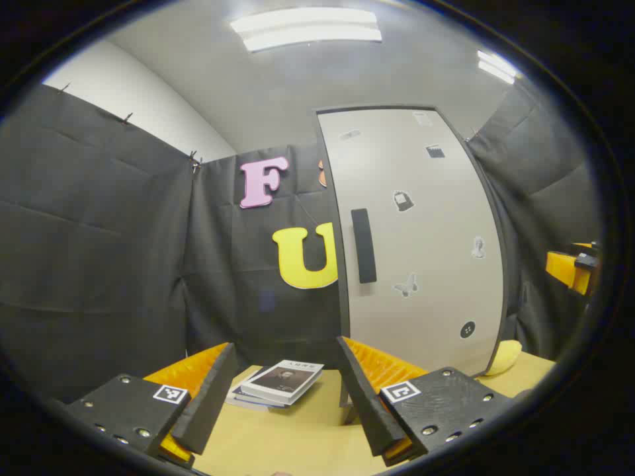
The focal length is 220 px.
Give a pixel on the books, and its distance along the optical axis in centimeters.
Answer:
(278, 383), 51.6 centimeters

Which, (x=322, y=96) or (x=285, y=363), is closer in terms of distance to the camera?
(x=285, y=363)

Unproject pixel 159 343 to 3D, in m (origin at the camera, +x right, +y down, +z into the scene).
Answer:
(-0.705, 0.564, 0.655)

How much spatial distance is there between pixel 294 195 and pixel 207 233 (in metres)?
0.530

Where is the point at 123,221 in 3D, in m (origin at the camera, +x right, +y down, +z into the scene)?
(-0.829, -0.090, 0.626)

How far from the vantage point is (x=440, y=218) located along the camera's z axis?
15.54 inches

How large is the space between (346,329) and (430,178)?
0.409 metres

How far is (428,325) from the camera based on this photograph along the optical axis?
0.332 m

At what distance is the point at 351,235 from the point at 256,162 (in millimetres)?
1044

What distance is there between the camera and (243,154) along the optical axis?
122.7 centimetres

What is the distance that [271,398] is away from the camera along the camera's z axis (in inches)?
17.81

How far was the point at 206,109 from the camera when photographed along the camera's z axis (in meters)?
1.795

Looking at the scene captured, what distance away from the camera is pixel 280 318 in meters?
0.923

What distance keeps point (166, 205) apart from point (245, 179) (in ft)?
1.619

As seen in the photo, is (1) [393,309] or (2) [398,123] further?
(2) [398,123]

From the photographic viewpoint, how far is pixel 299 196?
1.102 metres

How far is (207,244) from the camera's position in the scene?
3.313 ft

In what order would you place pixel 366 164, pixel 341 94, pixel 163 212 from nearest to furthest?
pixel 366 164, pixel 163 212, pixel 341 94
